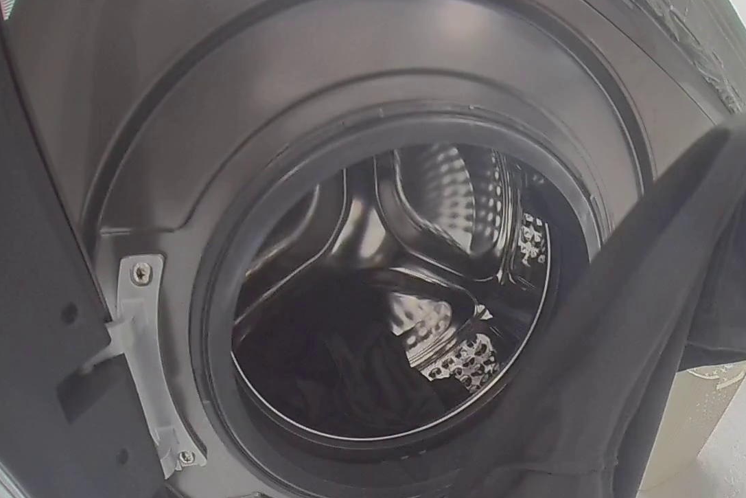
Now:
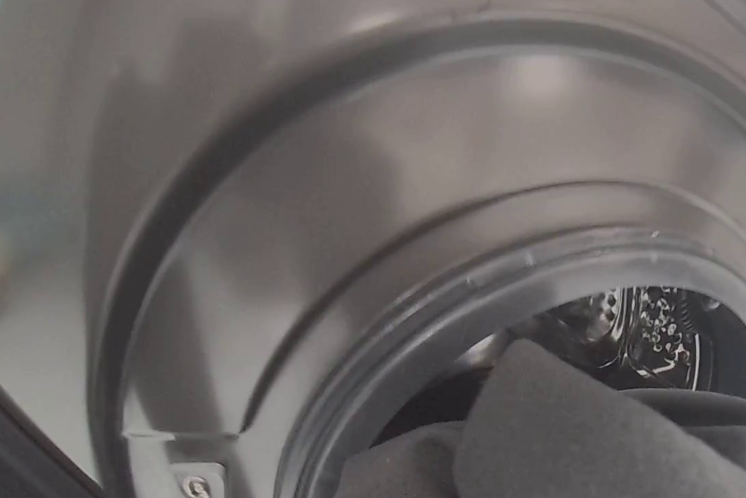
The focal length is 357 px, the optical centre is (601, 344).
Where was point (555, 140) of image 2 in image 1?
[402, 43]
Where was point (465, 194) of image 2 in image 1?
[343, 73]
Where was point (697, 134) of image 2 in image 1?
[509, 44]
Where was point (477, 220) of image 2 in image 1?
[348, 90]
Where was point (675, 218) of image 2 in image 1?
[492, 102]
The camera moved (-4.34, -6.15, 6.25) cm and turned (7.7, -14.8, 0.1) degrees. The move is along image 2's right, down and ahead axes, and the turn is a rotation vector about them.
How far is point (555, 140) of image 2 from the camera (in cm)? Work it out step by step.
Same point in image 1: (402, 43)
Lens distortion: too large to triangulate
Estimated depth ≈ 9.8 cm
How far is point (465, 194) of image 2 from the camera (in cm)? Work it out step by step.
Same point in image 1: (343, 73)
Lens distortion: too large to triangulate
Estimated depth ≈ 9.2 cm
